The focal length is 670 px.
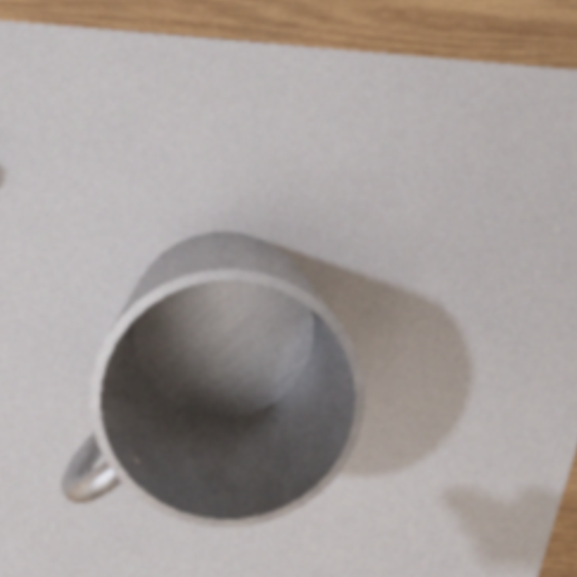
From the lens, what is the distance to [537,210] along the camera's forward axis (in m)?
0.309

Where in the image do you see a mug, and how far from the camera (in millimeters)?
[222,388], 304 millimeters

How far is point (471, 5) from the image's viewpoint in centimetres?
29.4

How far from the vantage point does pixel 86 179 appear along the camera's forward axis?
28.5 centimetres

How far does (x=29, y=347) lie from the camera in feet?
0.966

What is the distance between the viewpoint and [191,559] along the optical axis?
0.323 m

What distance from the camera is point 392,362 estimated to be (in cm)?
31.5

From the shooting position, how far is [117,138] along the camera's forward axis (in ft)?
0.932

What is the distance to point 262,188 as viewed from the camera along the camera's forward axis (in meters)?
0.294
